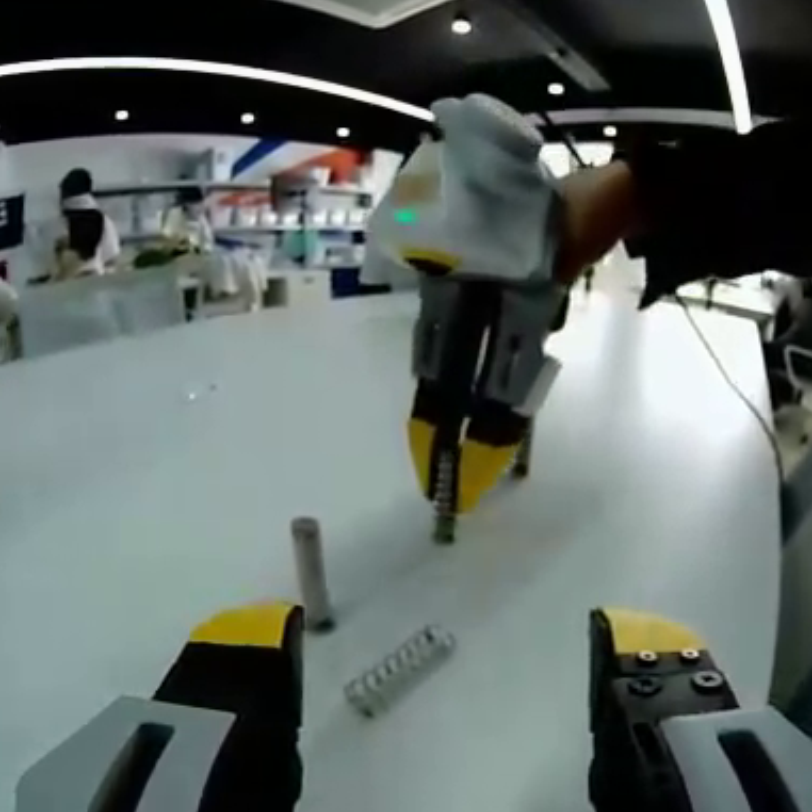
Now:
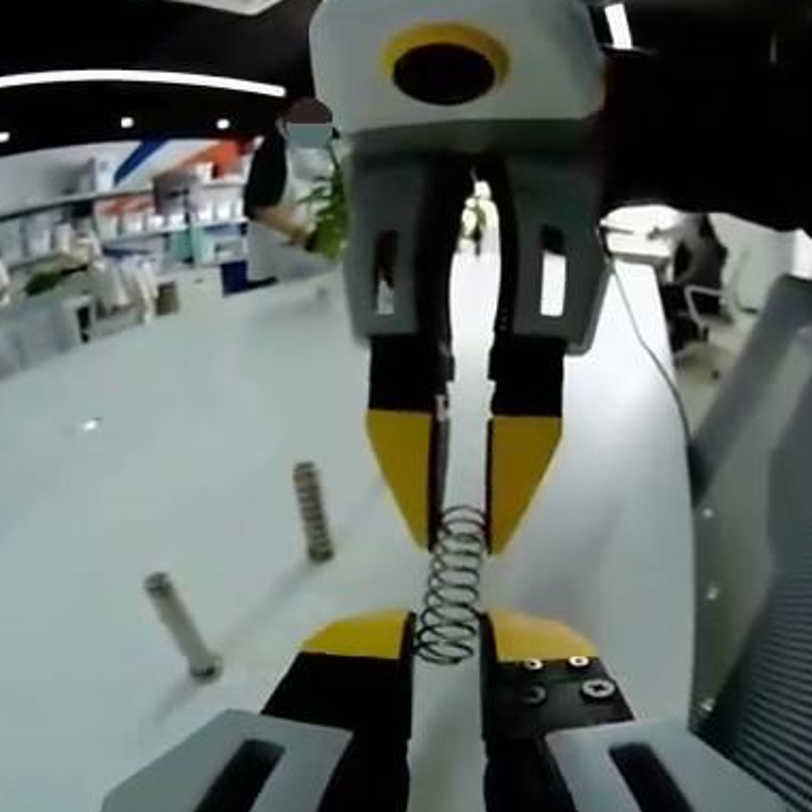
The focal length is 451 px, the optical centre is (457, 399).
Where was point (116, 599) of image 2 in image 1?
[228, 549]
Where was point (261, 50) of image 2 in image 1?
[385, 63]
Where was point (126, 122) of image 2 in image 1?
[247, 118]
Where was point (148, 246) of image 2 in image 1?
[259, 240]
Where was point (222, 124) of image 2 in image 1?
[342, 132]
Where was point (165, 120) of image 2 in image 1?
[285, 121]
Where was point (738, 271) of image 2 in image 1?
out of view
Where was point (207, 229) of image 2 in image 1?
[320, 232]
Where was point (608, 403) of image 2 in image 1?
[709, 440]
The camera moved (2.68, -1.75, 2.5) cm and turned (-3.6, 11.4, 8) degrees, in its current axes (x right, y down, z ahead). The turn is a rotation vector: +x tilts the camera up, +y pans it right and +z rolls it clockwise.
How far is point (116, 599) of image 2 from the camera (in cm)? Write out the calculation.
Same point in image 1: (228, 549)
Lens distortion: too large to triangulate
Estimated depth ≈ 18.1 cm
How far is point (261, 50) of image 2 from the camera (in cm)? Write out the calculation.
Same point in image 1: (385, 63)
Lens distortion: too large to triangulate
Estimated depth ≈ 282.2 cm
